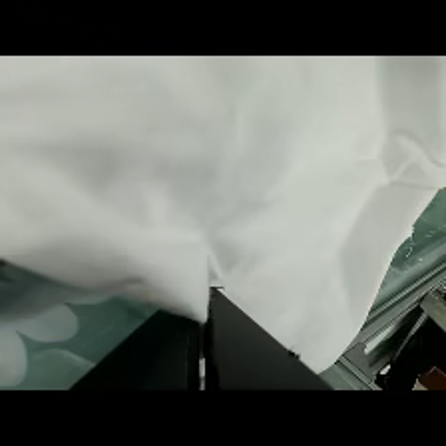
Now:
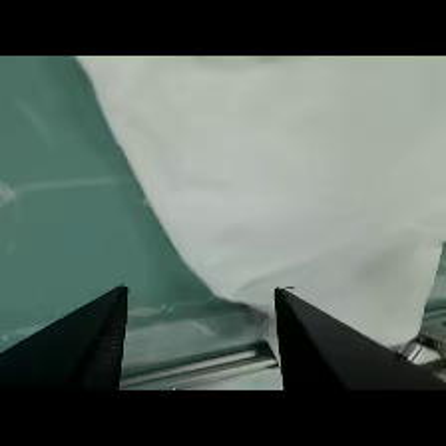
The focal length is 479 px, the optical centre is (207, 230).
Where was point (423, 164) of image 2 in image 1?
[303, 172]
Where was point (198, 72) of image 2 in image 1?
out of view
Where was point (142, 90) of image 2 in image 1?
out of view
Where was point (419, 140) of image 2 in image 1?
[295, 136]
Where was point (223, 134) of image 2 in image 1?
out of view
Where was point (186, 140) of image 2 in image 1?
out of view
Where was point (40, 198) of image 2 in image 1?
out of view
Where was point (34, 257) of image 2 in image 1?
out of view
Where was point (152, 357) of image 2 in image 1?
out of view
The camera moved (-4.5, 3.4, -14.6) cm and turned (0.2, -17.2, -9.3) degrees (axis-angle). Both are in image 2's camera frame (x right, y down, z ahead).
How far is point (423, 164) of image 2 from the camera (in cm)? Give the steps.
In image 1: (303, 172)
Lens distortion: small
Without the rotation = (303, 172) rotated by (-0.2, 17.2, 9.3) degrees = (476, 198)
Parallax in x = 476 - 423 = 53 px
Pixels from centre = 476 - 207 = 269 px
Depth = (focal length * move right - pixels from centre * move ahead) / parallax = (479 * (-4.5) - 269 * (-14.6)) / 53 = (-2155.5 - (-3927.4)) / 53 = 1771.9 / 53 = 33.4 cm
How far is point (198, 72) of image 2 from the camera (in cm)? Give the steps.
In image 1: out of view, so can't triangulate
Depth: about 22.7 cm
